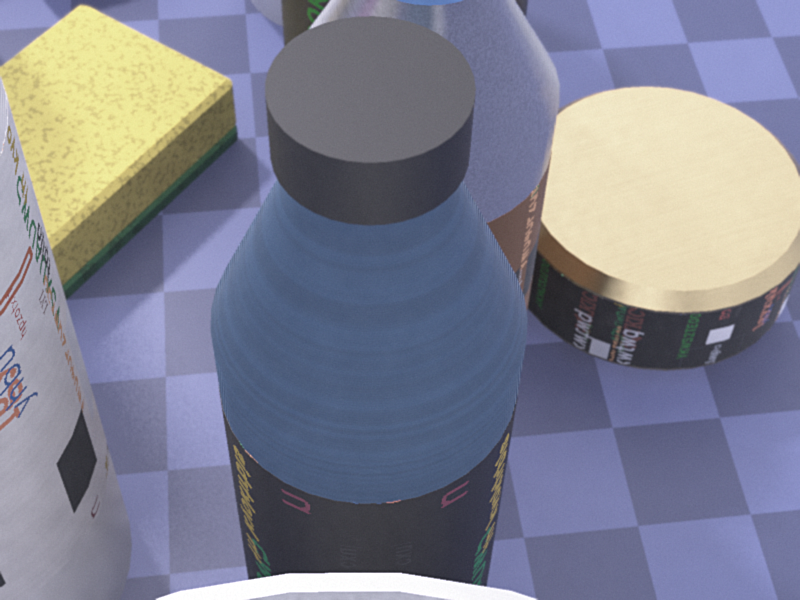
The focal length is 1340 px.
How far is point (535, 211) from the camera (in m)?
0.302
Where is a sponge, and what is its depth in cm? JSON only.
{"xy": [111, 133], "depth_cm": 39.3}
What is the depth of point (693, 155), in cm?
38.0
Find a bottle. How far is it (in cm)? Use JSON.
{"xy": [369, 319], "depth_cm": 20.4}
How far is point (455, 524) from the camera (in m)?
0.247
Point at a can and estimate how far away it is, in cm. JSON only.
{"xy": [664, 229], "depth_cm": 36.3}
